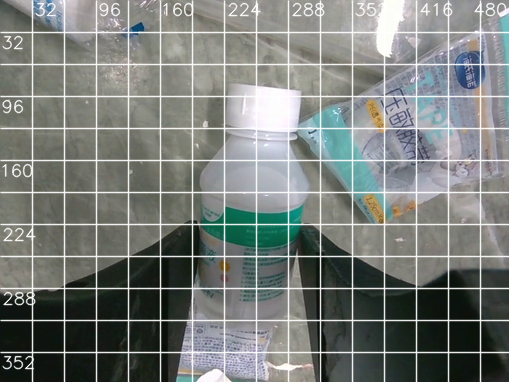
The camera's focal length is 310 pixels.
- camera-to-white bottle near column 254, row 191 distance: 4.5 inches.
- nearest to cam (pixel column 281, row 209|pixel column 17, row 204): Pixel column 281, row 209.
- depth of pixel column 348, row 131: 5.2 inches.
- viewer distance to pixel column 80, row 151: 5.9 inches.
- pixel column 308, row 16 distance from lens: 5.3 inches.
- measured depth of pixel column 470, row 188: 6.5 inches.
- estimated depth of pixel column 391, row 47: 5.5 inches.
